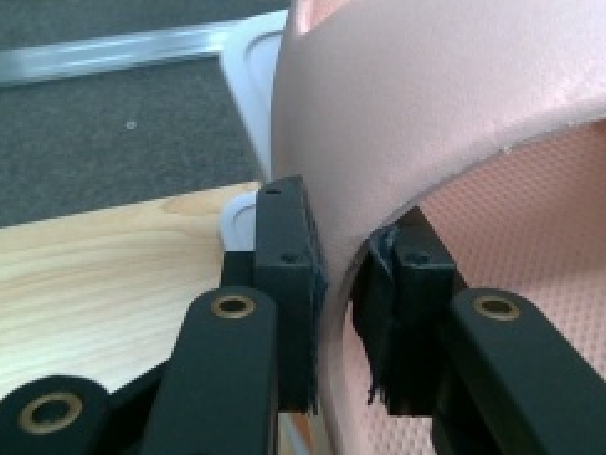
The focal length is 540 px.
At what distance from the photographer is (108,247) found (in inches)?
13.19

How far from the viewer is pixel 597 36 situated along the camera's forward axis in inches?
3.15

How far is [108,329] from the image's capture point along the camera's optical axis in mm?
316

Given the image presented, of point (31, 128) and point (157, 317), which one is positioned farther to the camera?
point (31, 128)

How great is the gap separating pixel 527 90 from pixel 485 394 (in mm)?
44

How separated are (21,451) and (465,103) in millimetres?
74

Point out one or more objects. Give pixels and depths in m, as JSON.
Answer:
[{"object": "pink slipper", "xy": [557, 105], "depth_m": 0.078}]

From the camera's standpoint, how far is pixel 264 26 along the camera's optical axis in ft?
0.660

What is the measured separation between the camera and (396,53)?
0.093 meters

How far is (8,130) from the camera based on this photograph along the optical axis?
1.059 m

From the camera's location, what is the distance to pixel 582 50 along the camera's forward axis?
80mm

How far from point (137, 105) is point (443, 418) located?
114.4 centimetres

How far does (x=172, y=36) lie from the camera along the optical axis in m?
1.194

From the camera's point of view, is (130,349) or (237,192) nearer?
(130,349)

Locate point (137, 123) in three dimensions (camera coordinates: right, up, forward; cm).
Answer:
(-34.6, 21.8, 110.7)

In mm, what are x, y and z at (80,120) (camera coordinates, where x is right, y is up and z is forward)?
(-462, 222, 1090)

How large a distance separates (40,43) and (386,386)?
129.0 centimetres

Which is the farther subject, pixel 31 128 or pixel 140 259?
pixel 31 128
